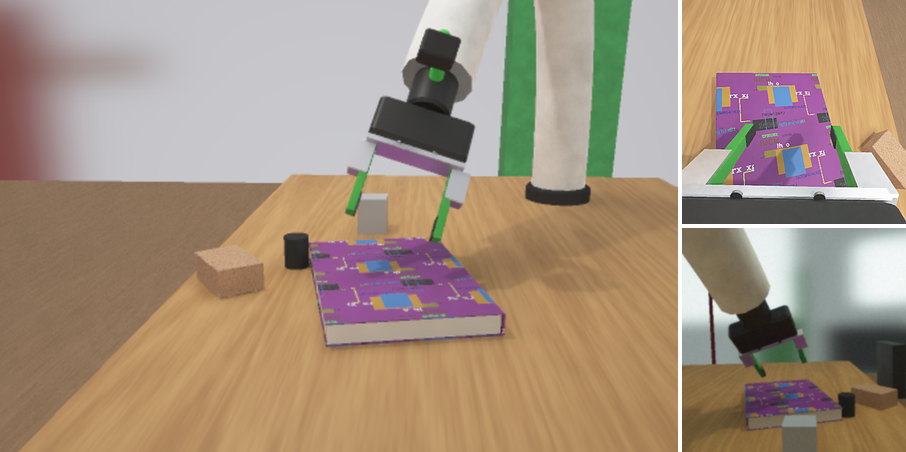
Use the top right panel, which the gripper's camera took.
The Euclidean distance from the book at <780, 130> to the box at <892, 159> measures 15 cm.
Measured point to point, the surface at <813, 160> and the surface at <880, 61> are 193 cm apart.
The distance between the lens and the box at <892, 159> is 20 cm.
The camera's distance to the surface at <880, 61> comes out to 171 cm.
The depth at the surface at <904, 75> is 173 cm.
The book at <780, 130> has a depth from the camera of 19 cm.
